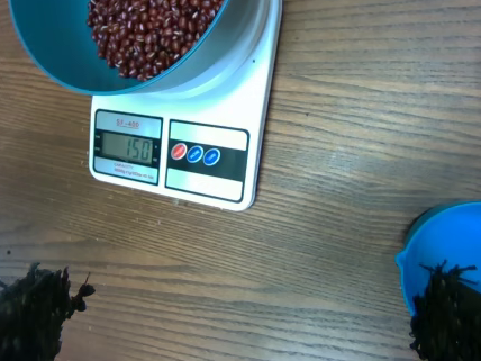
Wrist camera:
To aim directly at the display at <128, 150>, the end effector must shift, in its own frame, down.
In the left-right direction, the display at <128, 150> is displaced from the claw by 10.2 cm left.
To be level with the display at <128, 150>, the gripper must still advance 21.1 cm.
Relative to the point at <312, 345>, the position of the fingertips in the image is higher.
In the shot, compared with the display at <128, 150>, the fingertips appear lower.
